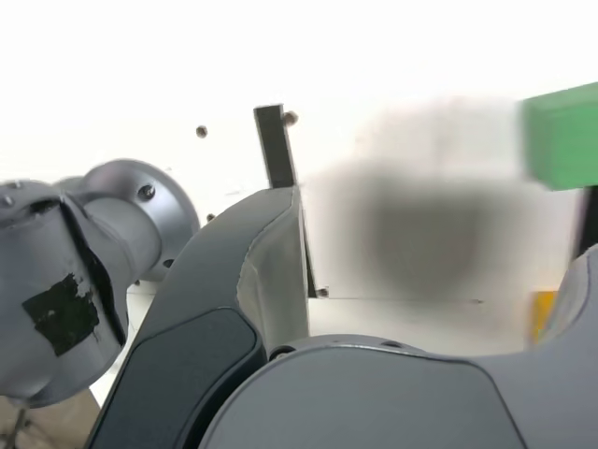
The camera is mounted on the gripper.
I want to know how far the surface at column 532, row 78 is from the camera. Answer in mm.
Depth: 191 mm.

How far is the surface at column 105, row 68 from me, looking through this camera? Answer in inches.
Roughly 9.7 in.

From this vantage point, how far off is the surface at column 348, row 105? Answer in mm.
Close to 220 mm.

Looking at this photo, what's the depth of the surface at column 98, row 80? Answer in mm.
251 mm.

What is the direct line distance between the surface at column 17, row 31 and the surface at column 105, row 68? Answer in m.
~0.067 m

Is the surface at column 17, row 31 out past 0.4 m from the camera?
No

